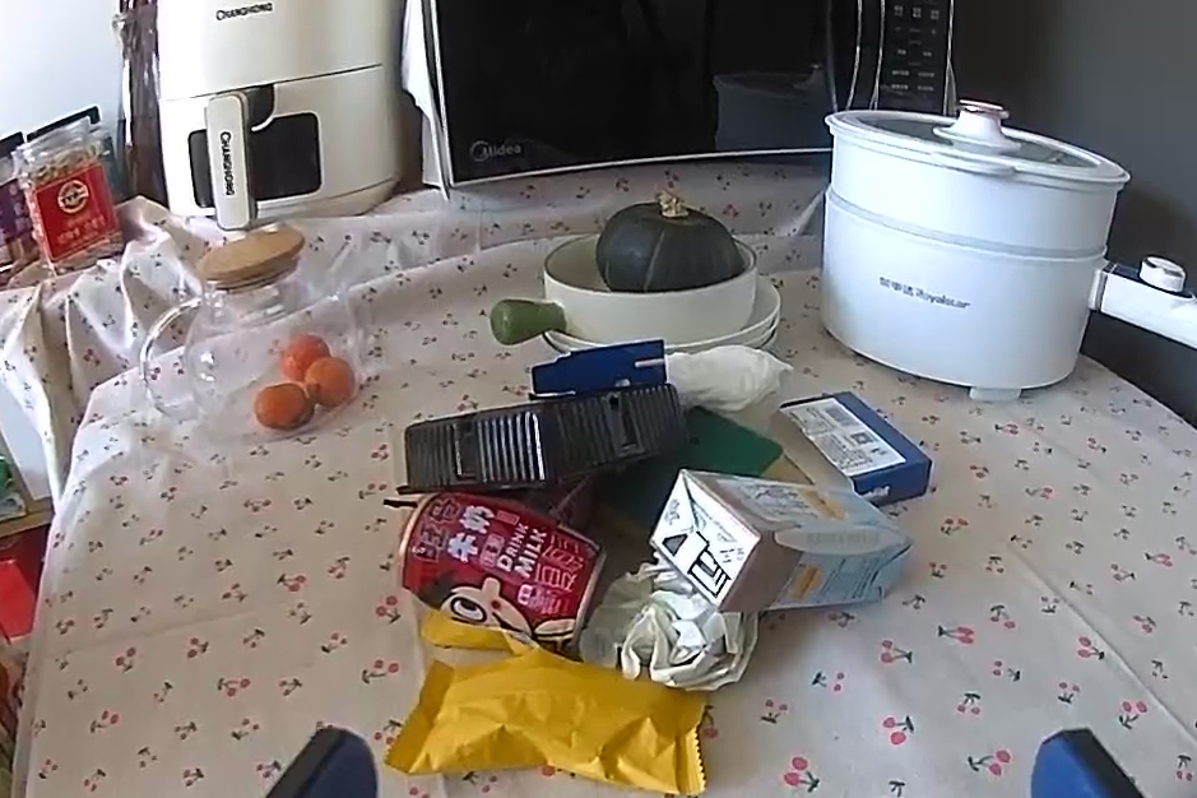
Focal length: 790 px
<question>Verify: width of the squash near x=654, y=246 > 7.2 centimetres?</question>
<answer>Yep.</answer>
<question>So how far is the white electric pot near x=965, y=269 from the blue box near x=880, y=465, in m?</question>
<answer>0.167 metres.</answer>
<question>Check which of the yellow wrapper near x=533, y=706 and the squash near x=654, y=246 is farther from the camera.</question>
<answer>The squash.</answer>
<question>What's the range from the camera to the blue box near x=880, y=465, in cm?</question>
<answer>42.3 centimetres.</answer>
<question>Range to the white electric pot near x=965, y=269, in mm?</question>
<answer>482 millimetres.</answer>
